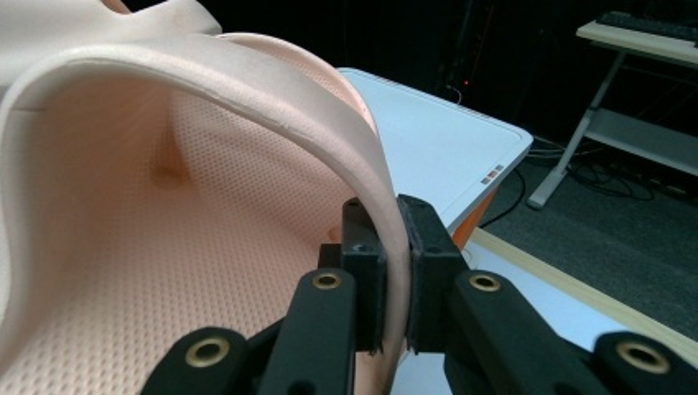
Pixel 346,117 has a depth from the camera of 91 millimeters.
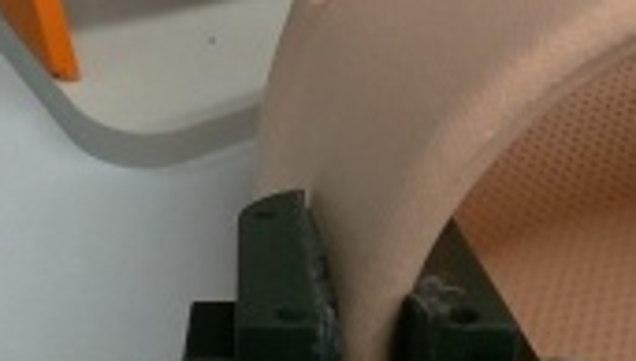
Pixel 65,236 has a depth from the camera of 186 millimeters.
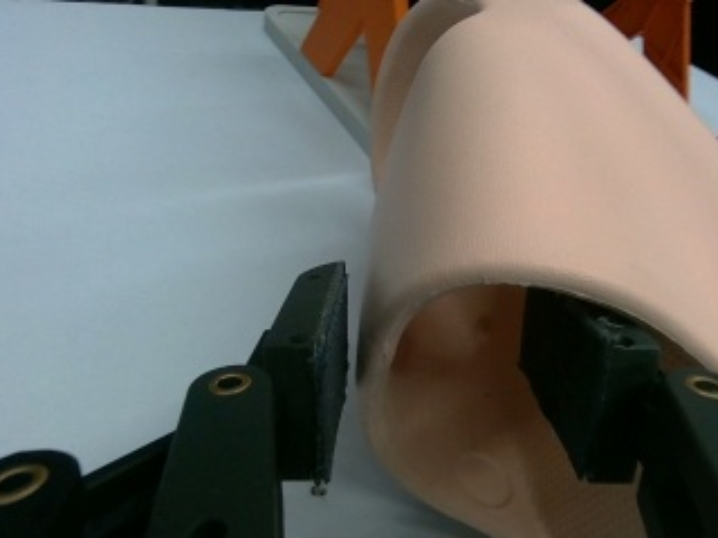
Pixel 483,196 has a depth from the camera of 83 millimeters.
